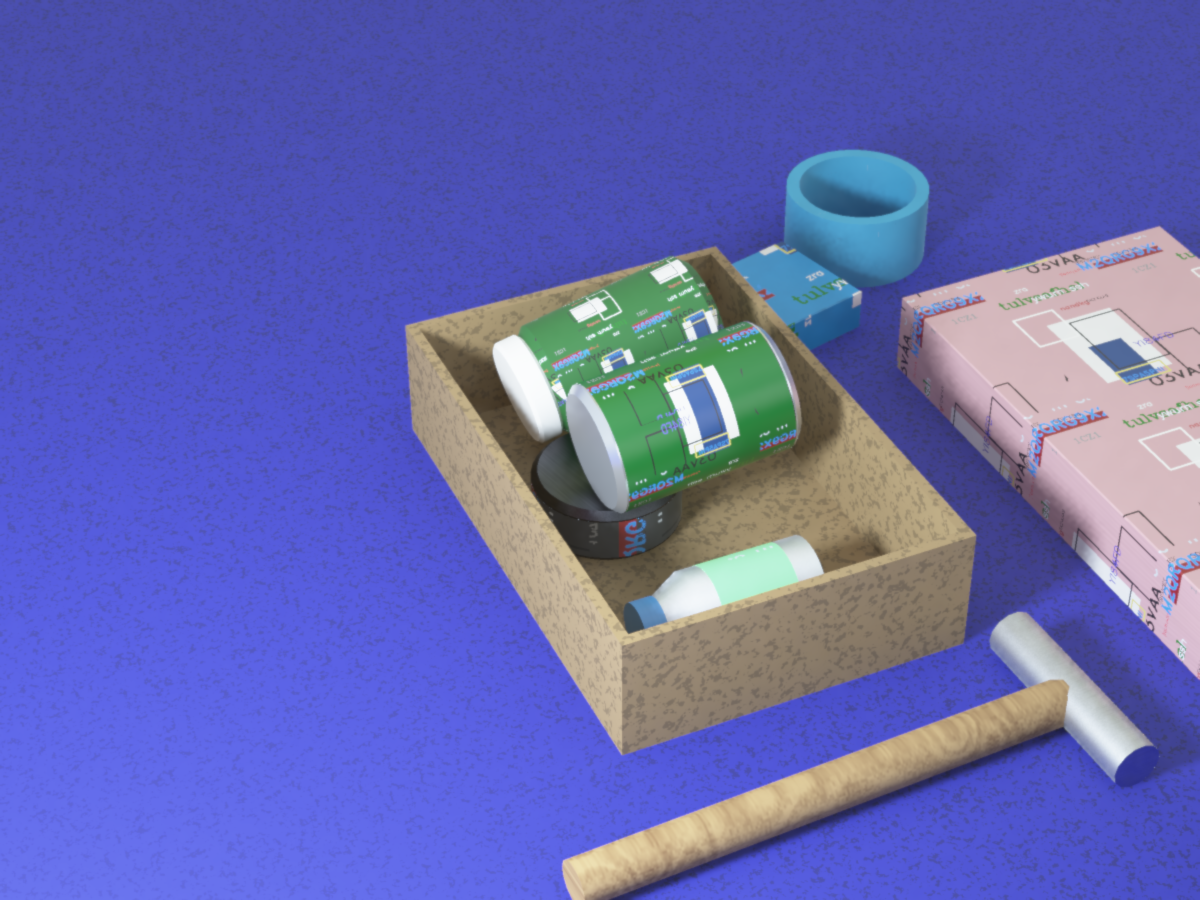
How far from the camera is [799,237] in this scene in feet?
5.00

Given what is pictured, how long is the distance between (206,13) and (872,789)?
0.95 m

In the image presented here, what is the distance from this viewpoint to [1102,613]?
1.27 meters

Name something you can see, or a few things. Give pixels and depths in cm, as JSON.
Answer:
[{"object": "hammer", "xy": [885, 768], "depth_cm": 115.0}, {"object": "can", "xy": [683, 416], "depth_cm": 124.2}]

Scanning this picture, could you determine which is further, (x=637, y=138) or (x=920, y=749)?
(x=637, y=138)

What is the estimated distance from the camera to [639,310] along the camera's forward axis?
1.33m

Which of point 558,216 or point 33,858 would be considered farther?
point 558,216

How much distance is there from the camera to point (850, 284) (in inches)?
59.91

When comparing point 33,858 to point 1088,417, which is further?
point 1088,417

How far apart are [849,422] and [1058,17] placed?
0.64 metres

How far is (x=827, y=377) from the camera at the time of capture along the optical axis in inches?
51.87

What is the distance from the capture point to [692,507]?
52.81 inches

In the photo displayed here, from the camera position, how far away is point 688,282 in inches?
52.59

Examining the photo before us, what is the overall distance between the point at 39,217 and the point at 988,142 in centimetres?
66.1

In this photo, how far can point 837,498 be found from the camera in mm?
1340

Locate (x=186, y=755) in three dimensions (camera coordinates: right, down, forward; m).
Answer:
(-0.209, 0.155, 1.192)

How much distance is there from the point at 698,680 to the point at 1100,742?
0.20m

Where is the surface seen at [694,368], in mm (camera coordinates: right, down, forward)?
(50, -43, 1253)
